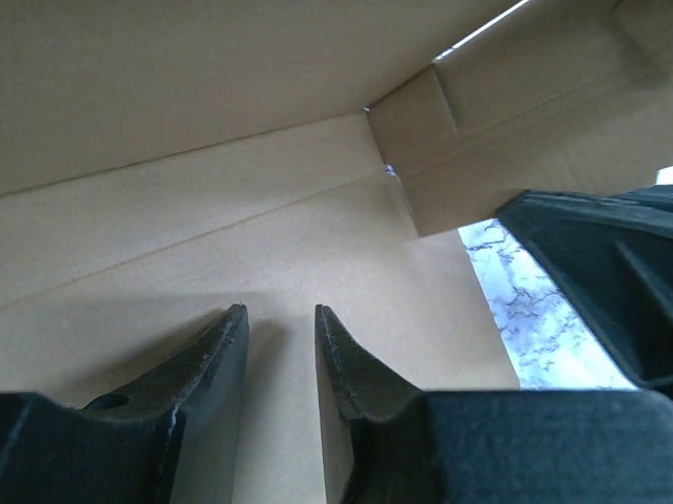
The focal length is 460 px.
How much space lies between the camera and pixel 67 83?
7.9 centimetres

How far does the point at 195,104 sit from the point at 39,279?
0.204 ft

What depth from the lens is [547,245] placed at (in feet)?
0.539

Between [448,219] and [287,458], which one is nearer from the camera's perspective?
[287,458]

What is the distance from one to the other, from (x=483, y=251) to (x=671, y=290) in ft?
0.285

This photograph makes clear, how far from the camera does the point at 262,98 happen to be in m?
0.128

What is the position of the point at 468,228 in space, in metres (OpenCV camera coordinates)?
(0.065, -0.012, 0.231)

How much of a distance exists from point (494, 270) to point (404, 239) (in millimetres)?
62

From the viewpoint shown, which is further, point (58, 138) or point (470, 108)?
point (470, 108)

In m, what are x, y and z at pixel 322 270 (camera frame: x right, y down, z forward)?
(-0.006, 0.007, 0.171)

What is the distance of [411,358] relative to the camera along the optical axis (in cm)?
18.8

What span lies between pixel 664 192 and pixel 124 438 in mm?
174

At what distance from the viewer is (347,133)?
0.189 m

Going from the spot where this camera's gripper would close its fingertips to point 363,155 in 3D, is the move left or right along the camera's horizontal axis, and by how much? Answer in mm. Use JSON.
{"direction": "right", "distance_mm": 30}

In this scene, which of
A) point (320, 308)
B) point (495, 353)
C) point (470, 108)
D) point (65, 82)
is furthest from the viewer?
point (495, 353)

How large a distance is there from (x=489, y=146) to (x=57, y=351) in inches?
5.95

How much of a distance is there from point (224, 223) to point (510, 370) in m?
0.159

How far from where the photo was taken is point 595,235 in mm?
154

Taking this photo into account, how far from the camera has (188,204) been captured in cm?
14.3

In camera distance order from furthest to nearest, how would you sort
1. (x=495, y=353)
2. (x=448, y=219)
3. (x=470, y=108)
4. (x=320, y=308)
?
(x=495, y=353) → (x=448, y=219) → (x=470, y=108) → (x=320, y=308)

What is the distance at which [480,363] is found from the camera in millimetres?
212

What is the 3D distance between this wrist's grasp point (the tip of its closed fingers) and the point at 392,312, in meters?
0.057

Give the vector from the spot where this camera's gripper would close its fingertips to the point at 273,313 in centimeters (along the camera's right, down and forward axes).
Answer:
(-0.3, 0.1, 0.8)

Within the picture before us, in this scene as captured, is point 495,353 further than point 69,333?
Yes

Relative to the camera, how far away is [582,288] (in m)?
0.168

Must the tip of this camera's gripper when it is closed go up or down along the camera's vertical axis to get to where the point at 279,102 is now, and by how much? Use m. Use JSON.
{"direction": "up", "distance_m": 0.066}

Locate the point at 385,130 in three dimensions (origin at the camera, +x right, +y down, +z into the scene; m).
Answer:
(0.020, -0.050, 0.192)
